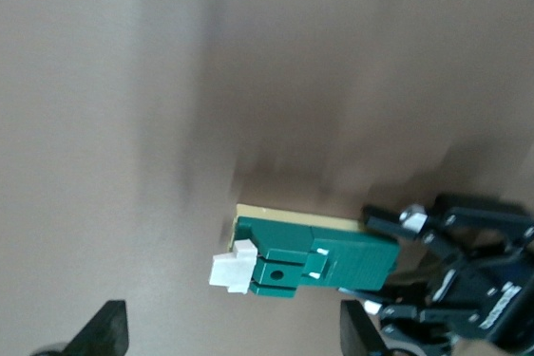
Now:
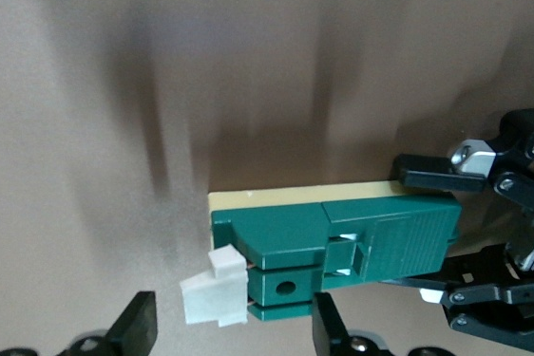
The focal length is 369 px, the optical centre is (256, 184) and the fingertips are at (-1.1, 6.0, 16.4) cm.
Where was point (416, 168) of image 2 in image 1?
[376, 215]
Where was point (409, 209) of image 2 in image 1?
[366, 242]
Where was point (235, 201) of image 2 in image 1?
[253, 213]
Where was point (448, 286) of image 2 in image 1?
[384, 302]
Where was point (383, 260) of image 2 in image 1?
[342, 273]
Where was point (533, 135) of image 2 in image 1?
[450, 209]
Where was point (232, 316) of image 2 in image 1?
[238, 286]
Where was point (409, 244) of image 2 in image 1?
[362, 266]
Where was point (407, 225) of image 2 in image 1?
[362, 253]
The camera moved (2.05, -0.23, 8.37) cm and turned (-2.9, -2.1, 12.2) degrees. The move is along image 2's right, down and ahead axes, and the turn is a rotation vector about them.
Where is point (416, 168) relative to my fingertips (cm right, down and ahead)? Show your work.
Match in image 1: (376, 215)
Lens distortion: small
Corrected for the turn = (376, 215) rotated by (2.9, 2.1, -12.2) degrees = (393, 169)
Shift in x = 393 - 416 = -23 px
Pixels from centre = 393 - 256 = 137 px
Depth = (focal length × move right - pixels from centre × move ahead) / shift = (369 × 2.05 - 137 × 8.37) / (-23) = (756.45 - 1146.69) / (-23) = -390.24 / (-23) = 17.0 cm
Right of the camera = (x - centre x) × depth / focal length = (416 - 256) × 17.0 / 369 = 7.4 cm
Down from the camera = (y - centre y) × depth / focal length = (168 - 184) × 17.0 / 369 = -0.7 cm
Offset = (right, down, depth) - fingertips = (7.4, -0.7, 17.0) - (-1.1, 6.0, 16.4) = (8.5, -6.7, 0.6) cm
Between the fingers? no
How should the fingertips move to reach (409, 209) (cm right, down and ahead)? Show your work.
Match in image 1: (366, 242)
Lens distortion: small
Corrected for the turn = (366, 242) rotated by (2.9, 2.1, -12.2) degrees = (388, 198)
Shift in x = 388 - 409 = -21 px
Pixels from centre = 388 - 256 = 132 px
Depth = (focal length × move right - pixels from centre × move ahead) / shift = (369 × 2.05 - 132 × 8.37) / (-21) = (756.45 - 1104.84) / (-21) = -348.39 / (-21) = 16.6 cm
Right of the camera = (x - centre x) × depth / focal length = (409 - 256) × 16.6 / 369 = 6.9 cm
Down from the camera = (y - centre y) × depth / focal length = (209 - 184) × 16.6 / 369 = 1.1 cm
Offset = (right, down, depth) - fingertips = (6.9, 1.1, 16.6) - (-1.1, 6.0, 16.4) = (8.0, -4.9, 0.2) cm
Between the fingers? no
